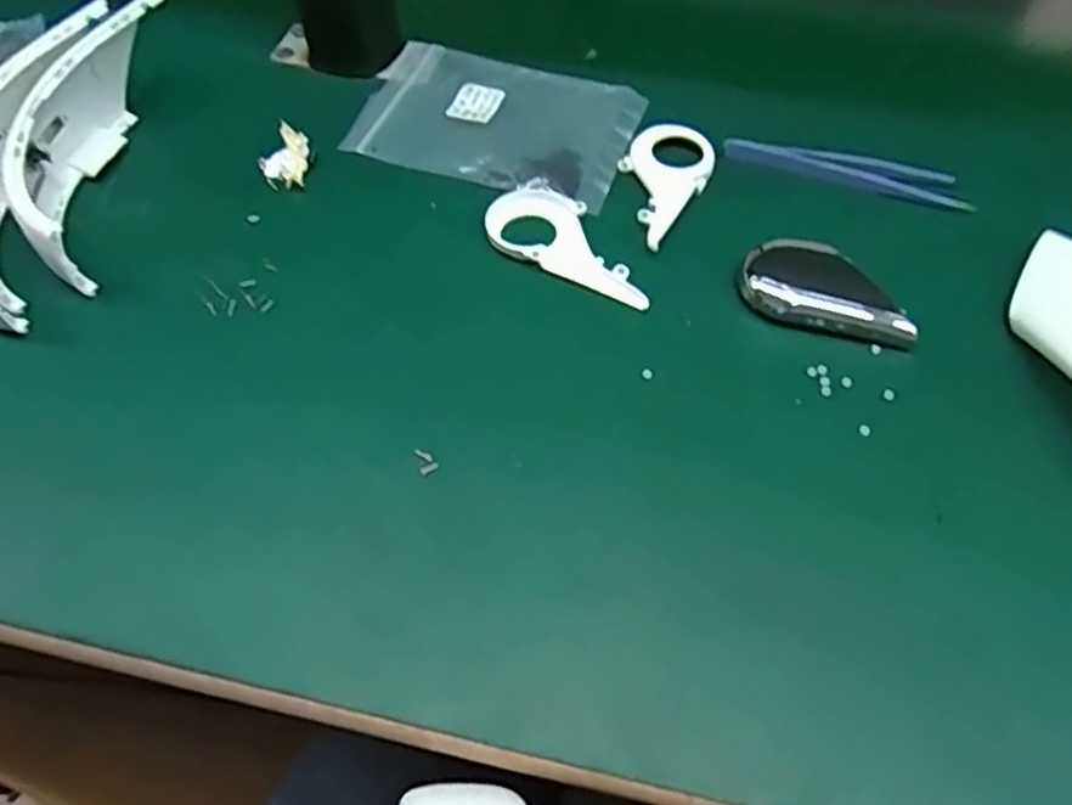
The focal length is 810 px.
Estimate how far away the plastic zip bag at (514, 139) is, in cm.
45.6
